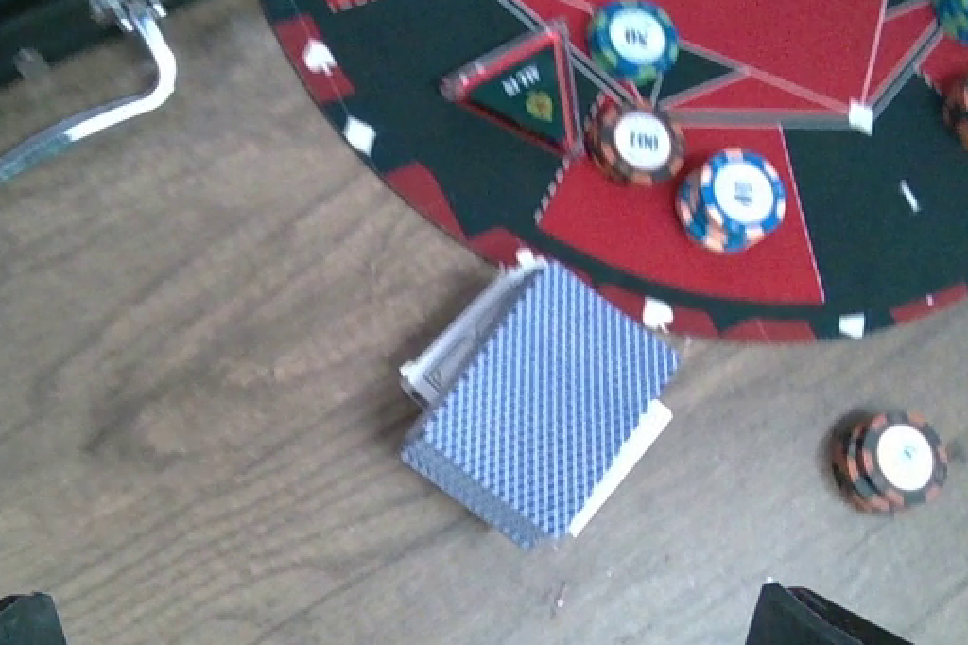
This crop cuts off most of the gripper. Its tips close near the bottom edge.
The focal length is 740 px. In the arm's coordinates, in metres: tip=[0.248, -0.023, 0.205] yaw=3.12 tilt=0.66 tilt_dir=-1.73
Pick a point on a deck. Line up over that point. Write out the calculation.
Deck: at (547, 403)
Spot straight below the gripper: (352, 568)
Error right in the picture: about 0.069 m
Error up in the picture: about 0.059 m
Picture right, in the arm's axes = (cos(yaw), sin(yaw)) = (cos(3.12), sin(3.12)) = (-1.000, 0.022)
Picture up, in the arm's axes = (-sin(yaw), cos(yaw)) = (-0.022, -1.000)
Move = error right * picture right + error up * picture up = 0.069 * (-1.000, 0.022) + 0.059 * (-0.022, -1.000) = (-0.070, -0.057) m
New position = tip + move = (0.248, -0.023) + (-0.070, -0.057) = (0.178, -0.080) m
Length of the move = sqrt((-0.070)^2 + (-0.057)^2) = 0.090 m
Lined up to begin with (within 0.02 m)? 0.090 >= 0.02, so no
